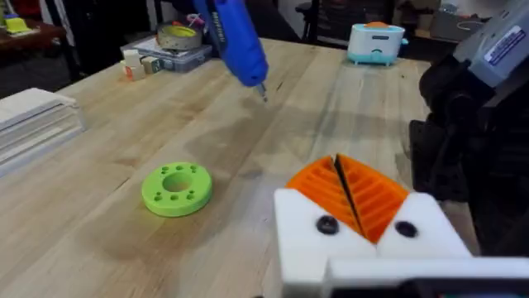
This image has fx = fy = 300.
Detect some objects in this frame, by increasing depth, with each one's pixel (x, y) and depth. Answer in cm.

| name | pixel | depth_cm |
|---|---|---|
| blue electric screwdriver | [231, 28] | 30.7 |
| green round disc | [178, 189] | 40.2 |
| clear plastic container | [183, 61] | 70.5 |
| tape roll | [173, 37] | 72.0 |
| white toy toaster | [373, 42] | 78.1 |
| yellow object | [176, 31] | 79.3 |
| yellow object | [14, 25] | 125.8 |

